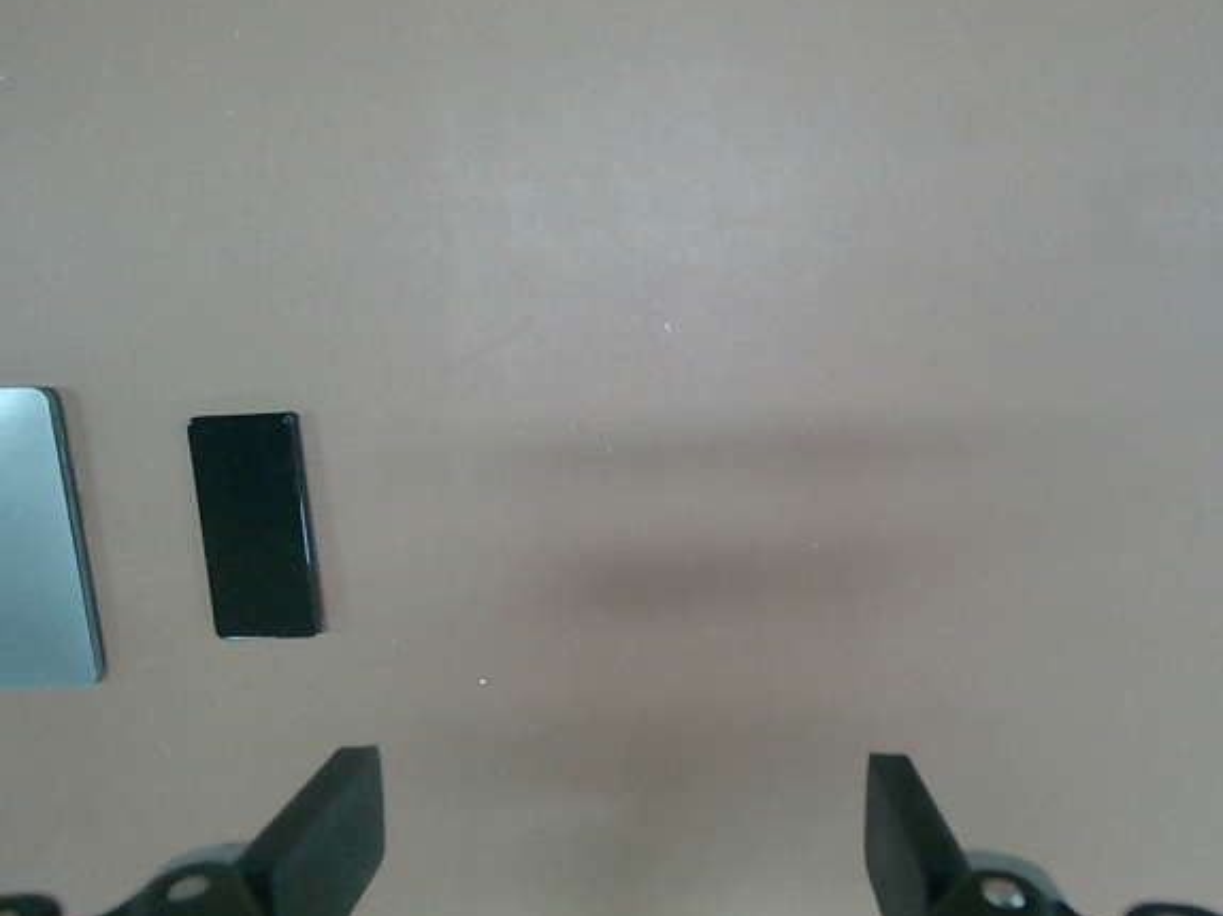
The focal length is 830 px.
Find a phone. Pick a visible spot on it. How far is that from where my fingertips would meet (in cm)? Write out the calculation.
Where the fingertips would meet: pixel (632, 772), depth: about 16.4 cm
Phone: pixel (258, 527), depth: about 55.7 cm
Forward = object depth - fingertip depth = 55.7 - 16.4 = 39.3 cm
Right of the fingertips: about -28.0 cm
Down from the fingertips: about -2.2 cm
Straight-line distance = sqrt(forward^2 + right^2 + down^2) = sqrt(39.3^2 + (-28.0)^2 + (-2.2)^2) = 48.3 cm
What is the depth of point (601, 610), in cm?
57.5
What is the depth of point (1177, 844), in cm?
60.8
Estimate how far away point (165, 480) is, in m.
0.557
